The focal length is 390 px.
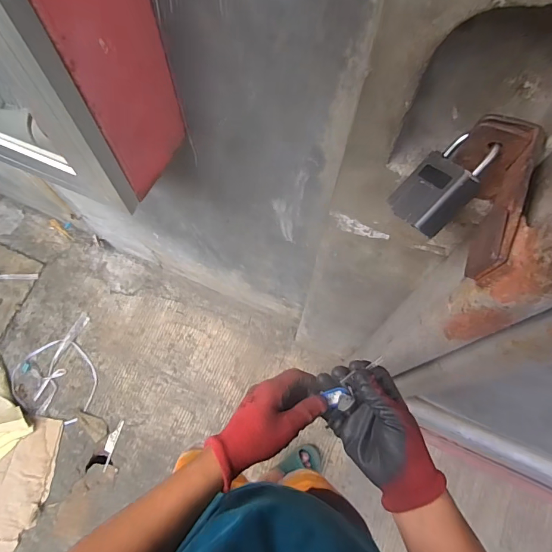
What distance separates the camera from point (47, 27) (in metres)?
0.33

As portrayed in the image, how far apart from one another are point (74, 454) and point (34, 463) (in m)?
0.14

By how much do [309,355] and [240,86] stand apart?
1109 millimetres

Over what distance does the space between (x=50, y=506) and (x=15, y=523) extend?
11.5 centimetres

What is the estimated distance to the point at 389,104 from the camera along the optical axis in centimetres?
38.2

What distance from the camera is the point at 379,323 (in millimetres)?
905

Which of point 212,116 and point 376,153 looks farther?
point 212,116

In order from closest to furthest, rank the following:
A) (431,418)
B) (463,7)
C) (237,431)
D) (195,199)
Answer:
(463,7)
(237,431)
(195,199)
(431,418)

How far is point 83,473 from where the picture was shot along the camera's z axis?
4.554 ft

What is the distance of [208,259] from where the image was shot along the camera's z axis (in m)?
1.24

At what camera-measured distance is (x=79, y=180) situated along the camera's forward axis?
0.54 m

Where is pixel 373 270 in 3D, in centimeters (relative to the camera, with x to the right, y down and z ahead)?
(17.3, -1.1, 70.7)

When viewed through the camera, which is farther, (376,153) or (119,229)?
(119,229)

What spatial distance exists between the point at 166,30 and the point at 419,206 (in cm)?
38.1

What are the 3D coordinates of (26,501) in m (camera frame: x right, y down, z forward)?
(-0.881, 0.790, 1.311)

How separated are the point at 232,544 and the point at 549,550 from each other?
149.1cm

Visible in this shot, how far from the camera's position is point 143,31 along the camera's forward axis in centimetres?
44.9

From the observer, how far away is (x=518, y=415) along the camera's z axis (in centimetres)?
76.1

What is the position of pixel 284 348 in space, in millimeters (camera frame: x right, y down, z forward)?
(29, 276, 1487)

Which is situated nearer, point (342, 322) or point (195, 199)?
point (195, 199)

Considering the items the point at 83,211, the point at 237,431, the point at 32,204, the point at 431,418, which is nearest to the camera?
the point at 237,431

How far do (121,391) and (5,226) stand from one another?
97.0 cm

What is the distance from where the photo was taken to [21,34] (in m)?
0.31
